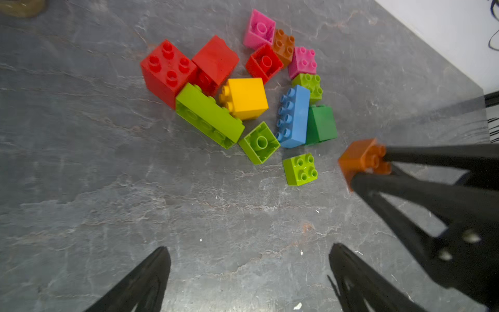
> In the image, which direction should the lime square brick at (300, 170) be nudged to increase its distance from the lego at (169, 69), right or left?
right
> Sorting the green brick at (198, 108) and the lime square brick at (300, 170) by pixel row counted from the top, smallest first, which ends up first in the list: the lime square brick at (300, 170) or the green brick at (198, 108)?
the green brick
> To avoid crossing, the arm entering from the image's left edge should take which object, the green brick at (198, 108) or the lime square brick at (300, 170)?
the green brick
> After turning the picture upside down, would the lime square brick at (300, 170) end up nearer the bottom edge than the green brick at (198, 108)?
no
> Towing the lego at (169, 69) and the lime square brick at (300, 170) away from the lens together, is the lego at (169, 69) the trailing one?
yes
